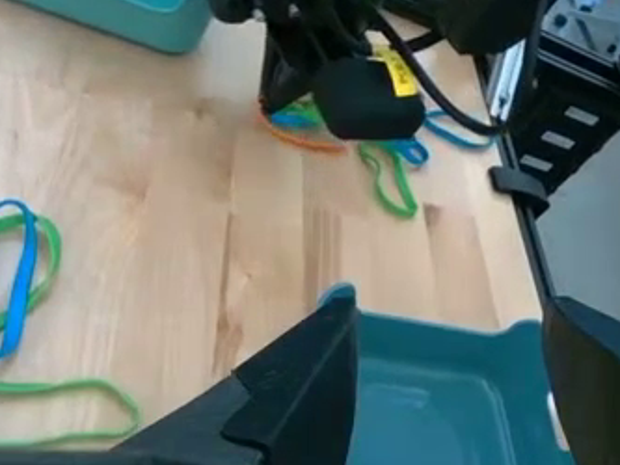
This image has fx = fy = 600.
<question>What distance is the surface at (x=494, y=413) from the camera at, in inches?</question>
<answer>13.6 in.</answer>
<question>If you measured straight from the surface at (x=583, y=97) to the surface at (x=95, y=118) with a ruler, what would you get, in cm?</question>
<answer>53.6 cm.</answer>
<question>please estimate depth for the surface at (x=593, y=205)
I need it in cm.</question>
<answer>209.1 cm.</answer>
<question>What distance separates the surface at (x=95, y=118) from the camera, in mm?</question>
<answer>374 mm.</answer>
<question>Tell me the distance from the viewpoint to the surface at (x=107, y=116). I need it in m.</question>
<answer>0.378 m.</answer>
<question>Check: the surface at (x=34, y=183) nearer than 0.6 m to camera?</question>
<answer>Yep.</answer>
